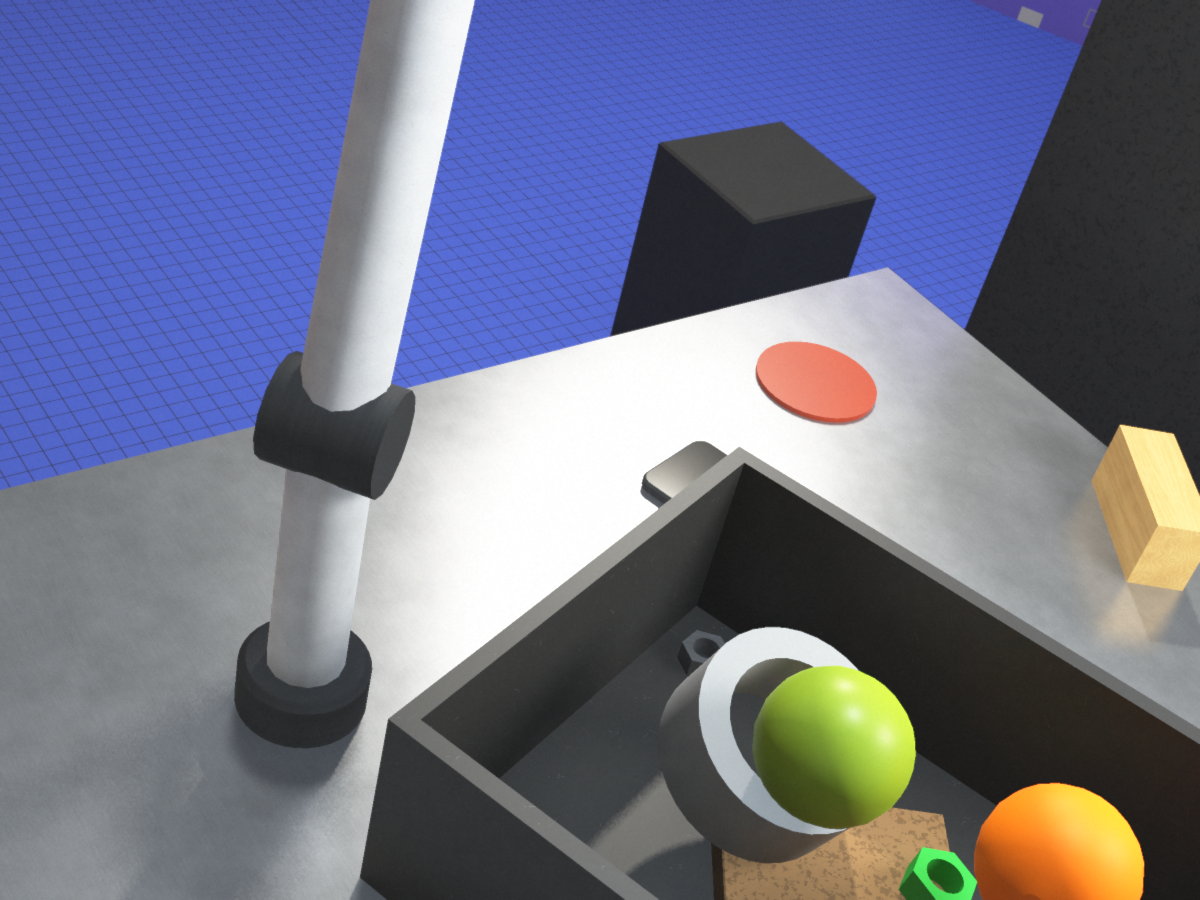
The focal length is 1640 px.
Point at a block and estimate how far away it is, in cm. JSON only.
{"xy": [1150, 507], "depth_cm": 110.4}
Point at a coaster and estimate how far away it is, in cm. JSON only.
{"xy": [816, 381], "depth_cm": 122.5}
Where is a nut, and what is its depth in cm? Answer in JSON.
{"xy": [939, 873], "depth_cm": 85.0}
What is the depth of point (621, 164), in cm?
308.9
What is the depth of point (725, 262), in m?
2.329
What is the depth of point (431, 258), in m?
2.718
